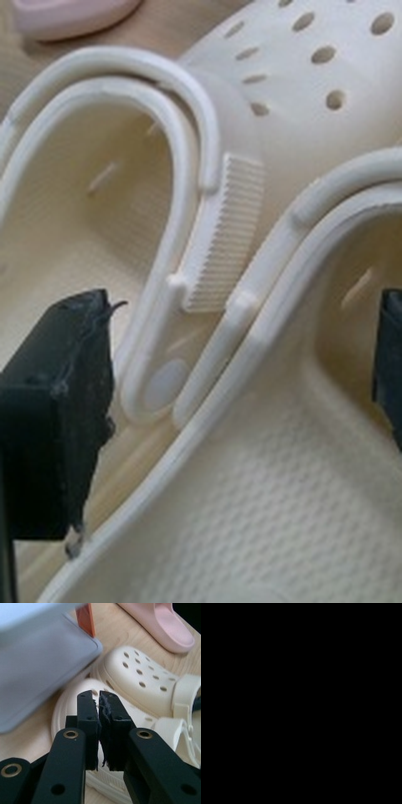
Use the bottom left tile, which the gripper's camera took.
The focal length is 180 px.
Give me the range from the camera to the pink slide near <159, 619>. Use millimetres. 429 mm
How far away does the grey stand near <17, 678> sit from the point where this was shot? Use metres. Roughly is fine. 0.25 m
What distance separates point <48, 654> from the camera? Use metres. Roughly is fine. 0.29 m
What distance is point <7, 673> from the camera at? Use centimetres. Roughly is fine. 25 cm
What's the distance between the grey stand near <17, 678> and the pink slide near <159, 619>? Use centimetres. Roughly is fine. 35 cm
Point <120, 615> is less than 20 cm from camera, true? Nope
